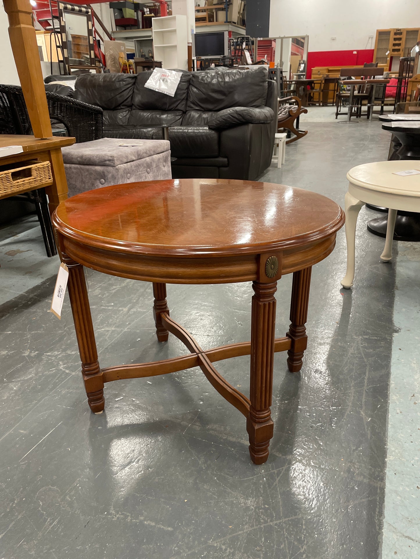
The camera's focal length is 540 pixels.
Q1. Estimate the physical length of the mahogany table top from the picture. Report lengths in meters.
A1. Roughly 0.68 meters.

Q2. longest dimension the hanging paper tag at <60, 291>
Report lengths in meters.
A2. I'd say 0.13 meters.

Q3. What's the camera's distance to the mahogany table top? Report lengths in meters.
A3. 1.27 meters, roughly.

